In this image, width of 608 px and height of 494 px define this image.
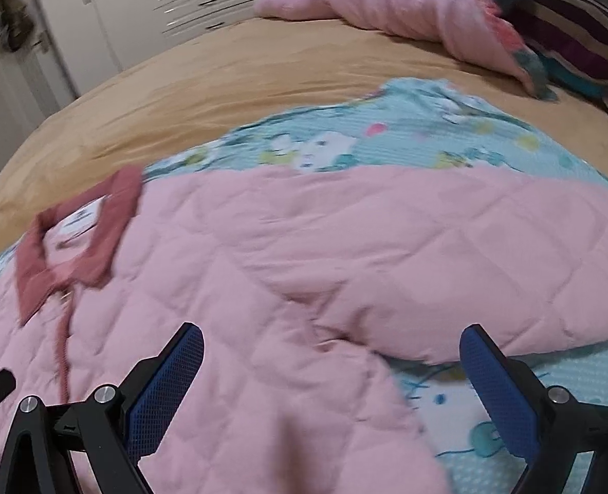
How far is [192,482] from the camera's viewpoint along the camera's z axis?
134 mm

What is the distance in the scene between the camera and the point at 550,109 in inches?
13.06

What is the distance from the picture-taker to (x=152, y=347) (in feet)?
0.666

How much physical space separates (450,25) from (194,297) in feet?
1.806

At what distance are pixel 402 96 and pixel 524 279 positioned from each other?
331mm

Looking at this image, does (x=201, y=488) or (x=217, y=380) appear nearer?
(x=201, y=488)

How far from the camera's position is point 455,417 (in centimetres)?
15.3

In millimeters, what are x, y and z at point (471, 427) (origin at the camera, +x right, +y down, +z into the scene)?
(96, 109, 146)

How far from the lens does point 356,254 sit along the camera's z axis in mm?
187

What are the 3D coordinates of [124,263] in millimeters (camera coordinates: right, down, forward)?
(-171, 16, 265)

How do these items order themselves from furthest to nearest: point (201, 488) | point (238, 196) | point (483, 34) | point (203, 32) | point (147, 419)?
1. point (203, 32)
2. point (483, 34)
3. point (238, 196)
4. point (201, 488)
5. point (147, 419)

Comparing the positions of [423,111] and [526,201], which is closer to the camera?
[526,201]

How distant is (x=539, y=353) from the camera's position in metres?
0.158

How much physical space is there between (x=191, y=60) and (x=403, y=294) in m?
1.028

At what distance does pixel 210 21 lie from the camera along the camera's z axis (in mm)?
1823

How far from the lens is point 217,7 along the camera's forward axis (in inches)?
69.30

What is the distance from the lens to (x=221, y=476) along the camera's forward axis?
0.135 meters

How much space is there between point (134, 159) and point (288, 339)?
0.421 meters

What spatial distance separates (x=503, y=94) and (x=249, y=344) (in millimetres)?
492

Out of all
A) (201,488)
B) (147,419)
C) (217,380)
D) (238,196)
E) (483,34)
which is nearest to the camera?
(147,419)

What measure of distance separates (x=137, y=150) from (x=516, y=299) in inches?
21.30

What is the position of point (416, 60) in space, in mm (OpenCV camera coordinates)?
(208, -358, 501)

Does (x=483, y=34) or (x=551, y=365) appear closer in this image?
(x=551, y=365)
